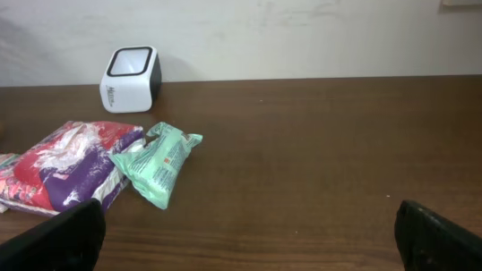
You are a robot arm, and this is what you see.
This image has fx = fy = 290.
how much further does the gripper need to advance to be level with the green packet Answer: 200 mm
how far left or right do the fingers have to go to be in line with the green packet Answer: left 110 mm
